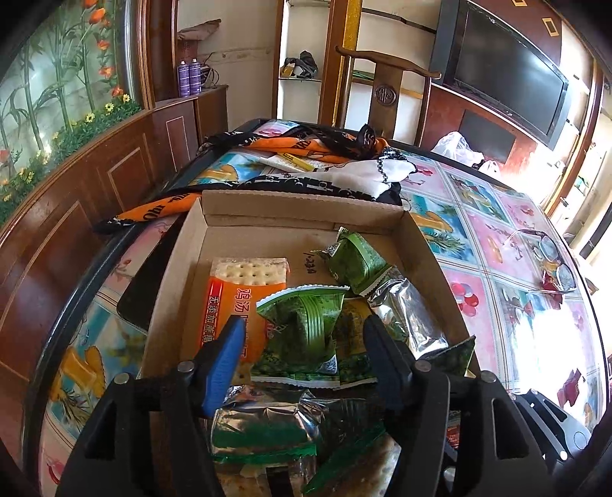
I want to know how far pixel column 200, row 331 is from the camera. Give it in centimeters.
13.1 centimeters
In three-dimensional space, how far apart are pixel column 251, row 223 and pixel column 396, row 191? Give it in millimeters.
201 millimeters
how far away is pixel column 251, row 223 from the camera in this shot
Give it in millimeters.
223 millimeters
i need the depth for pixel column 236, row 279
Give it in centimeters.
15.9 centimeters
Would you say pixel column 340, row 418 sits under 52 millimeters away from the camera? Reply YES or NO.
NO
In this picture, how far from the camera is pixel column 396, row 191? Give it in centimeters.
29.7 centimeters
